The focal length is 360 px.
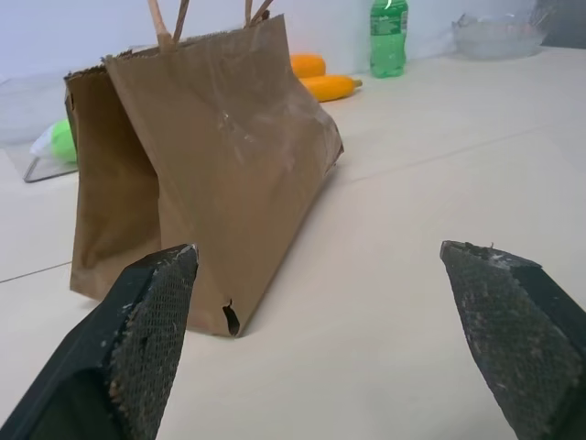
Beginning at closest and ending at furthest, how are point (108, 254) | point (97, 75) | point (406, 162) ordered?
point (97, 75) < point (108, 254) < point (406, 162)

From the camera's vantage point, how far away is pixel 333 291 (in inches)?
7.95

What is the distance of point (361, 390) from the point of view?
14.9 cm

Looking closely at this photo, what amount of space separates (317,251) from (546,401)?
176 mm

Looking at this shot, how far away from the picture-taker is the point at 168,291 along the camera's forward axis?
0.080 meters

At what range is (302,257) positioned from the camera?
23.2cm

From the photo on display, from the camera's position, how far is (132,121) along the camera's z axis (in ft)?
0.482

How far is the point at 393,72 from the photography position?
634mm

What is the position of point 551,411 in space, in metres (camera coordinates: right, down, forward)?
(0.044, 0.032, 0.061)

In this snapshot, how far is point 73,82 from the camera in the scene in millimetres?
140

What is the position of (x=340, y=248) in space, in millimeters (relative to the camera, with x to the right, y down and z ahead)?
(31, 17, 234)

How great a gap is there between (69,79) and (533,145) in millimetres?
365

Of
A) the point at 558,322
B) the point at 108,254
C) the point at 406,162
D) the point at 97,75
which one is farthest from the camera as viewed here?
the point at 406,162

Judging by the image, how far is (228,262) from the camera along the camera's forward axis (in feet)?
0.575

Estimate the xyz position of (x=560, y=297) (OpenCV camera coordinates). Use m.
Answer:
(0.050, 0.014, 0.066)

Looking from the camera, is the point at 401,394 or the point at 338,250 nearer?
the point at 401,394

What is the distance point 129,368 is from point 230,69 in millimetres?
192

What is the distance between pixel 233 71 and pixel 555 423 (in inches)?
8.47

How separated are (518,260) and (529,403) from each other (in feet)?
0.093

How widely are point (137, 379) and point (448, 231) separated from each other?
0.708 feet

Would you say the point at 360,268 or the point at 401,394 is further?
the point at 360,268

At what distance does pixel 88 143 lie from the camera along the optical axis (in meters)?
0.155

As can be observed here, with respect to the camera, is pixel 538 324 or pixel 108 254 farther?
pixel 108 254
